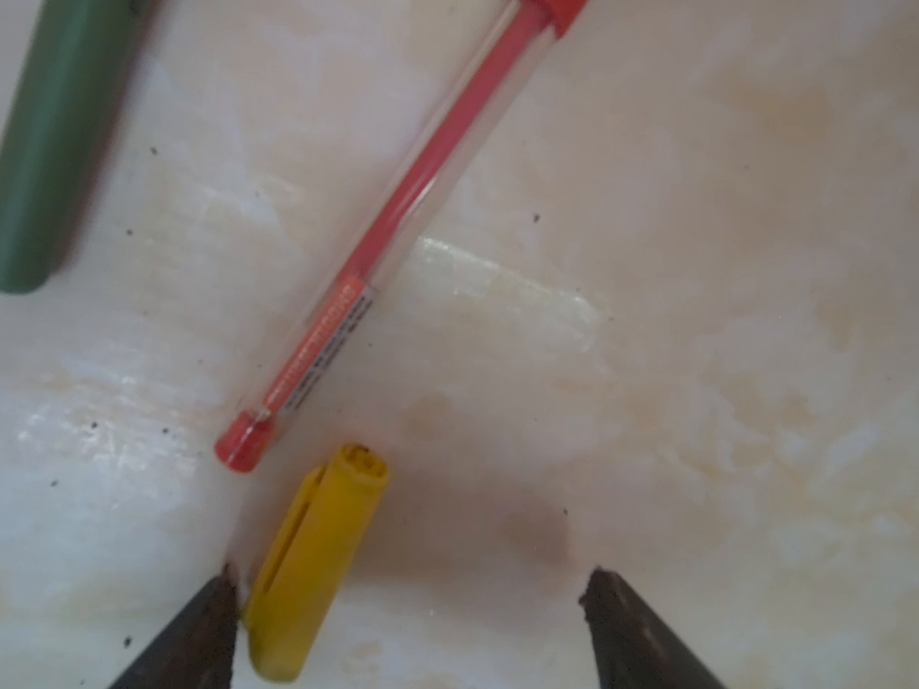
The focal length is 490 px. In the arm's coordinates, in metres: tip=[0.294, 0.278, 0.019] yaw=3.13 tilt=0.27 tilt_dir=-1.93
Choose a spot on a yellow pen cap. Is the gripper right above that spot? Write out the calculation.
Yellow pen cap: at (311, 563)
Going straight down, the gripper lands at: (404, 575)
Error right in the image ≈ -0.017 m
Error up in the image ≈ 0.011 m
Image right, in the arm's axes = (cos(yaw), sin(yaw)) = (cos(3.13), sin(3.13)) = (-1.000, 0.012)
Image up, in the arm's axes = (-sin(yaw), cos(yaw)) = (-0.012, -1.000)
Move = error right * image right + error up * image up = -0.017 * (-1.000, 0.012) + 0.011 * (-0.012, -1.000) = (0.017, -0.011) m
Goal = tip + move = (0.294, 0.278) + (0.017, -0.011) = (0.311, 0.267) m
Length of the move = sqrt(0.017^2 + (-0.011)^2) = 0.02025 m
Lined up (within 0.02 m)? 0.02025 >= 0.02, so no
